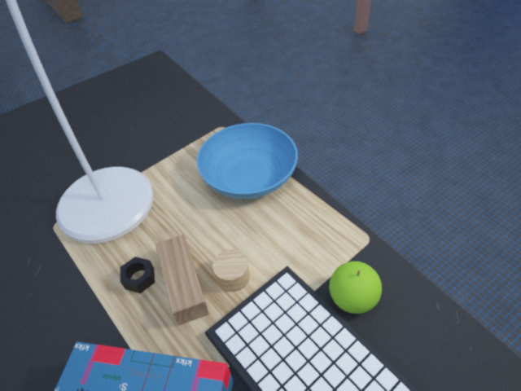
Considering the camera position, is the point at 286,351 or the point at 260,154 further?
the point at 260,154

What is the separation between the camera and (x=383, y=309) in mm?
480

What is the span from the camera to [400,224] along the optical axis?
4.456 feet

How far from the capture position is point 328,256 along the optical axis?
53.3 centimetres

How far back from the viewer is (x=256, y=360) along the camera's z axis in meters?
0.437

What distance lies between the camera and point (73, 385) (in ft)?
1.283

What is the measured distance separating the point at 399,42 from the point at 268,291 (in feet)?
6.525

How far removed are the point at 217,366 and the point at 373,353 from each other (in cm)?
16.8

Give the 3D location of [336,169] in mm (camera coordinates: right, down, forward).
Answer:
(291, -98, 1541)

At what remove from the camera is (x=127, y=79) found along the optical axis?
2.757 ft

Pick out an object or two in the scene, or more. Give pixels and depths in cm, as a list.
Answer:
- nut [134, 268]: 52.9 cm
- block [181, 280]: 48.2 cm

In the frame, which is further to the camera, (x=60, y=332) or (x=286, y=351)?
(x=60, y=332)

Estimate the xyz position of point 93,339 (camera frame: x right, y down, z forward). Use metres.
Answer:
(-0.199, 0.171, 0.480)

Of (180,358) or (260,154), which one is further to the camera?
(260,154)

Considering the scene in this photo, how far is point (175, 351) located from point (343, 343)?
19.1 centimetres

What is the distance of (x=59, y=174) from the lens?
0.667 meters

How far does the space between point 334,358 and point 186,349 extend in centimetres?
16.8

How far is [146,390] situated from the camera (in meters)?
0.384
